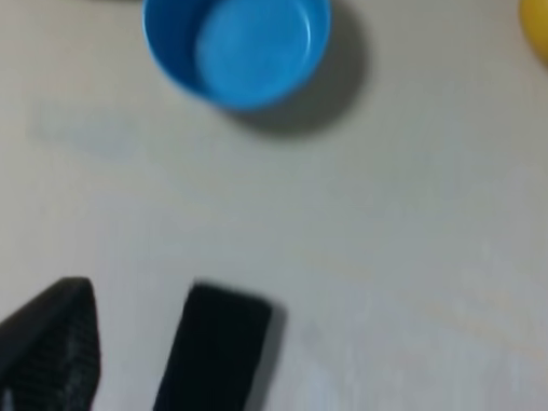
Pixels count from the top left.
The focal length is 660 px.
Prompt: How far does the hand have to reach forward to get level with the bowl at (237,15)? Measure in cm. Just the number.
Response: 34.8

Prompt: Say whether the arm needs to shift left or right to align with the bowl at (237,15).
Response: left

